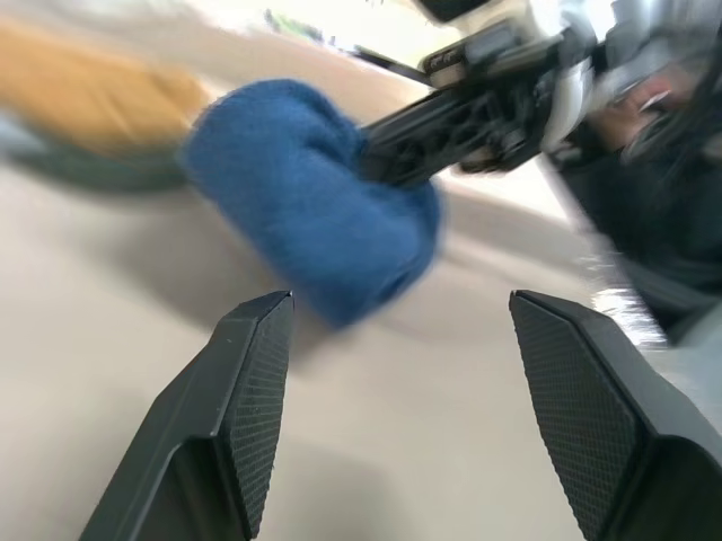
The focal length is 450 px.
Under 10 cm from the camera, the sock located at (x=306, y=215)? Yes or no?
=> No
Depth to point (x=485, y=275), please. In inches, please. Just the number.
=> 8.6
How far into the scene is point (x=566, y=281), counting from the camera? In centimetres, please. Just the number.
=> 24.0
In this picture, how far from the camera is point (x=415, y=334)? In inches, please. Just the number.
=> 6.6
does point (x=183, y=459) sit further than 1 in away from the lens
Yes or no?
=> Yes
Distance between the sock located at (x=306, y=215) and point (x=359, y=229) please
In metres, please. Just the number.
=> 0.017
